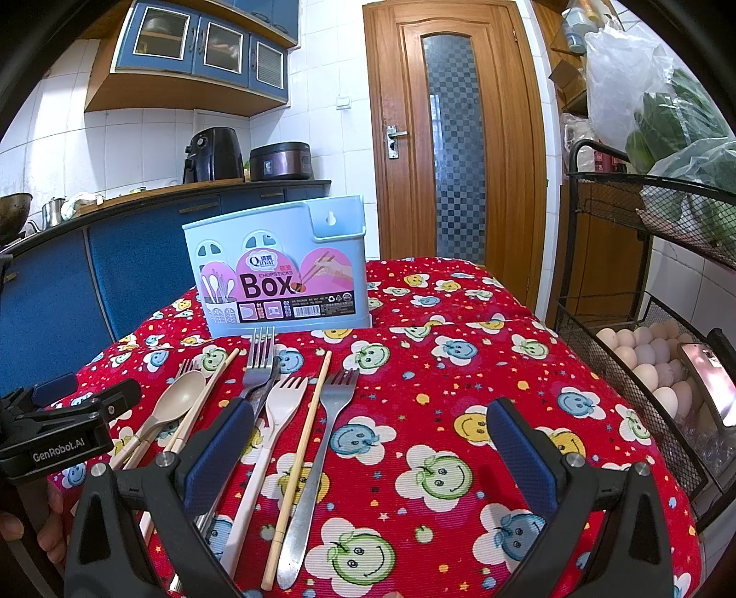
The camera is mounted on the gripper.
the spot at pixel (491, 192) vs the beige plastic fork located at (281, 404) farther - the spot at pixel (491, 192)
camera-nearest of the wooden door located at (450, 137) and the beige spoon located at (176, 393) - the beige spoon
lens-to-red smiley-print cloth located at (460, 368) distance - 208mm
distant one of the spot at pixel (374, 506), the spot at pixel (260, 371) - the spot at pixel (260, 371)
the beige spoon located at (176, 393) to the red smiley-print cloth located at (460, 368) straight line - 227mm
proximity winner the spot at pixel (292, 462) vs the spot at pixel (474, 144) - the spot at pixel (292, 462)
